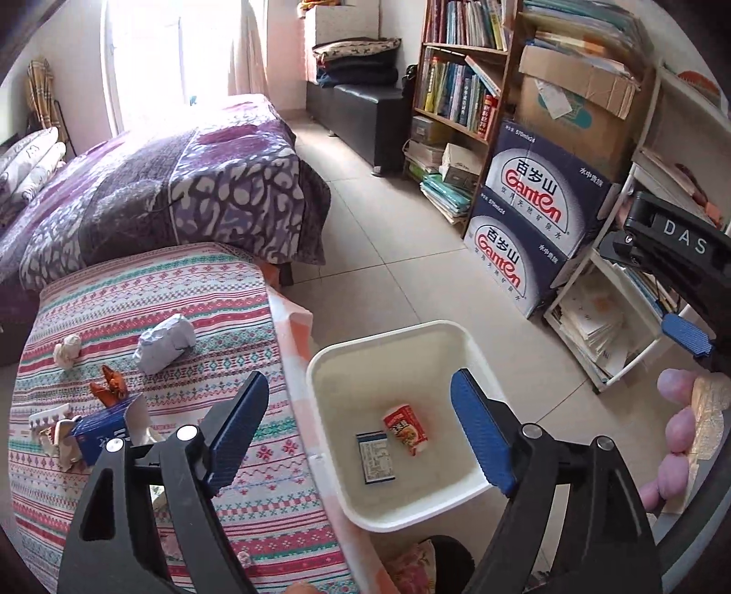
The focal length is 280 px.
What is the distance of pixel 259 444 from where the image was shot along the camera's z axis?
252 mm

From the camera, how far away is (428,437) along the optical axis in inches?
18.95

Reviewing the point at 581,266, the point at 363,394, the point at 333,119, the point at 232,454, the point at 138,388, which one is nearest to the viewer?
the point at 232,454

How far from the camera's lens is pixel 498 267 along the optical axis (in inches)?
31.20

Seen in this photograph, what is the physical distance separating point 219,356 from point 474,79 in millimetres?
1010

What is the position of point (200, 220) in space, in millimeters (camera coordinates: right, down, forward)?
(-315, -163, 476)

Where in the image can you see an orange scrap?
[113,389]

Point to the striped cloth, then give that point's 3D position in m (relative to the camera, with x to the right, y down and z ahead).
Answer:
(137, 293), at (-0.366, -0.016, 0.358)

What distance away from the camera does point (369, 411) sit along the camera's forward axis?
0.500 meters

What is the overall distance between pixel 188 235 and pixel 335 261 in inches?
17.44

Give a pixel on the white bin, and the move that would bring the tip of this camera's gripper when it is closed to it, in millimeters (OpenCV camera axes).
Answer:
(389, 336), offset (36, 8, 221)

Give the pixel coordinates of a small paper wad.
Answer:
(67, 350)

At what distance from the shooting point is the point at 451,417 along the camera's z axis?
0.419 m

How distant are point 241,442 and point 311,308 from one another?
2.099ft

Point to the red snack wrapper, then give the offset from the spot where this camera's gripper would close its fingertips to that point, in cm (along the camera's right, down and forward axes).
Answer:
[405,430], offset (8.4, 19.9, 34.4)

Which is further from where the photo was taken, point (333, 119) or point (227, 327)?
point (333, 119)

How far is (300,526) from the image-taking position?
201 mm

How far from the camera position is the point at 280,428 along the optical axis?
26.5 cm

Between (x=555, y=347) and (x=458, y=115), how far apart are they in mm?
846

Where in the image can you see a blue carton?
[98,434]

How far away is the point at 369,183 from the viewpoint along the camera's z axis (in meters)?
1.175

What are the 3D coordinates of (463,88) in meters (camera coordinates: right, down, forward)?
(0.362, -0.751, 0.726)

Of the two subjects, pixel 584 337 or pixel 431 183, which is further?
pixel 431 183
